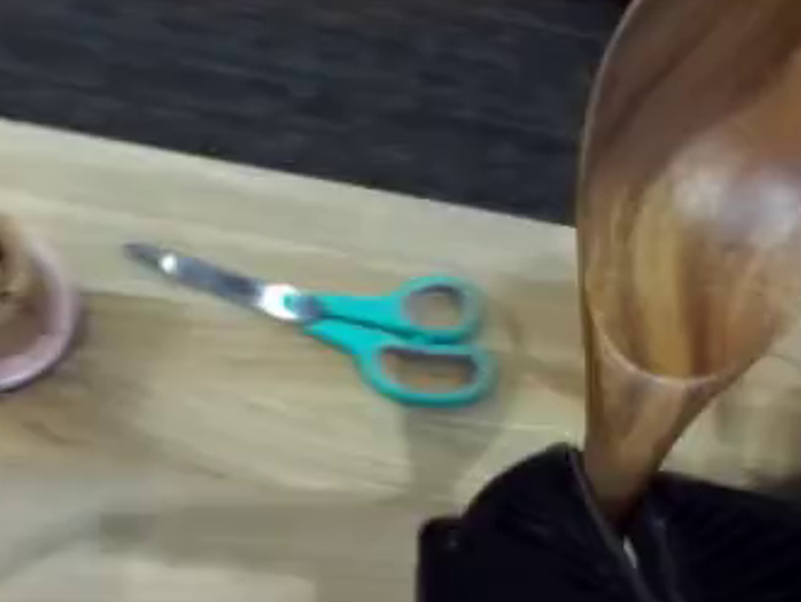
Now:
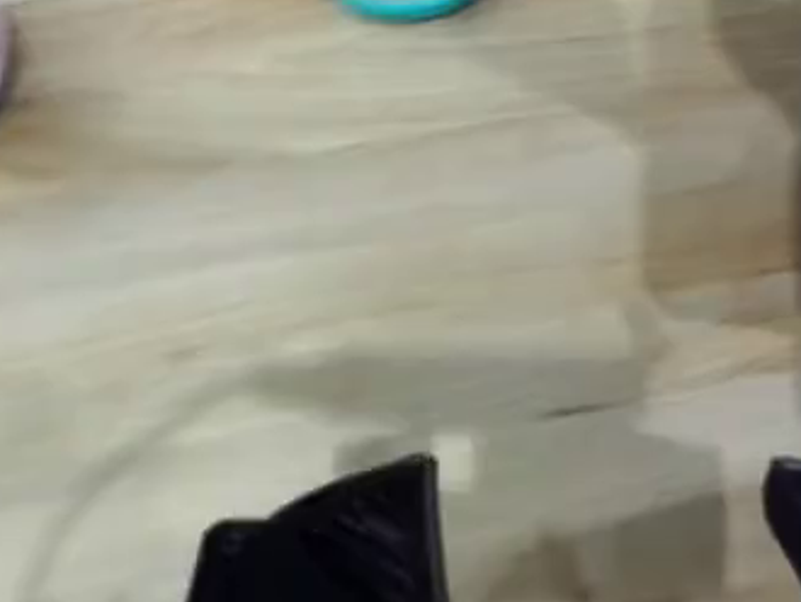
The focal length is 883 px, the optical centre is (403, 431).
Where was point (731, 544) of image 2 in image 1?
out of view
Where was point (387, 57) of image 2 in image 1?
[384, 425]
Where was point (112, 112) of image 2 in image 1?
[141, 406]
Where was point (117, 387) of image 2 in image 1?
out of view
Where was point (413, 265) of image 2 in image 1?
out of view
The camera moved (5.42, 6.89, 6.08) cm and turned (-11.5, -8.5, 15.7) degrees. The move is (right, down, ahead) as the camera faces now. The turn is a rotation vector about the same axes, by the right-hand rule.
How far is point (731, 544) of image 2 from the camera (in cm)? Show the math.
Match in image 1: out of view, so can't triangulate
Depth by eye ~ 40.1 cm
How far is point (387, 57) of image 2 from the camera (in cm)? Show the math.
Match in image 1: (384, 425)
Lens distortion: small
Without the rotation = (384, 425) rotated by (11.5, 8.5, -15.7) degrees = (490, 234)
Shift in y = 234 - 57 = 177 px
Pixels from centre = 234 - 431 = -197 px
Depth = (focal length * move down - pixels from centre * move ahead) / shift = (883 * 6.89 - (-197) * 6.08) / 177 = (6083.87 - (-1197.76)) / 177 = 7281.63 / 177 = 41.1 cm
